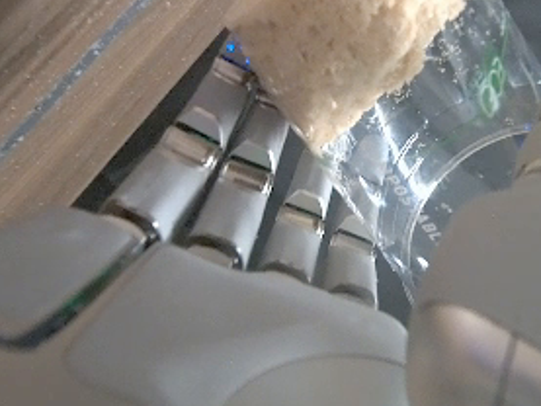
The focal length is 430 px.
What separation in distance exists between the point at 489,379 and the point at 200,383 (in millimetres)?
36

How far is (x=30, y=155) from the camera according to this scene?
29.6 cm

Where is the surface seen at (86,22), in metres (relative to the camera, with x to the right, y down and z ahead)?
(-0.091, -0.085, 0.231)

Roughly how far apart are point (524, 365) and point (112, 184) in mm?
538

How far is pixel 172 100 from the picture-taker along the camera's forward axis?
21.32 inches

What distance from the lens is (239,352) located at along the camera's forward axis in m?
0.06

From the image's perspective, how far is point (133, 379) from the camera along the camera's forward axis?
6.0 centimetres

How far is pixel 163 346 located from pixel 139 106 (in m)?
0.42

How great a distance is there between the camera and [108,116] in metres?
0.39

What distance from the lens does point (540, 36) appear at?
0.62 meters

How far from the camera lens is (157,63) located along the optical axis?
0.40 meters

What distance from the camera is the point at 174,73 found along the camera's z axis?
482 millimetres

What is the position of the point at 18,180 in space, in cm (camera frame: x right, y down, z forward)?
(-16.2, -1.5, 31.3)

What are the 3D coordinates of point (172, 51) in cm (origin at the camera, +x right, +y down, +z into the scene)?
(-8.7, -13.0, 41.1)

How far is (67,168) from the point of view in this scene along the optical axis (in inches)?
15.51
